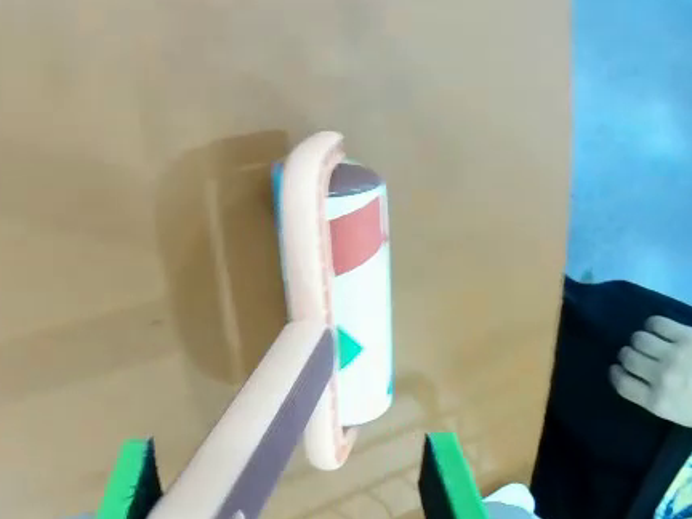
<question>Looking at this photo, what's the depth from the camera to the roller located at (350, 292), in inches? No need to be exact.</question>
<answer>About 8 in.</answer>
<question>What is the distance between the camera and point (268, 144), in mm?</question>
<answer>About 224 mm.</answer>
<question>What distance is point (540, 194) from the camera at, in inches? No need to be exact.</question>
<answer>About 13 in.</answer>
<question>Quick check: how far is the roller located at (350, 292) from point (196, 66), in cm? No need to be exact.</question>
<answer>About 10 cm.</answer>
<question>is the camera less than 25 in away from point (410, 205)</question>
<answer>Yes.</answer>
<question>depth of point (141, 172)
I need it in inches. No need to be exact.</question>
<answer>About 8 in.</answer>
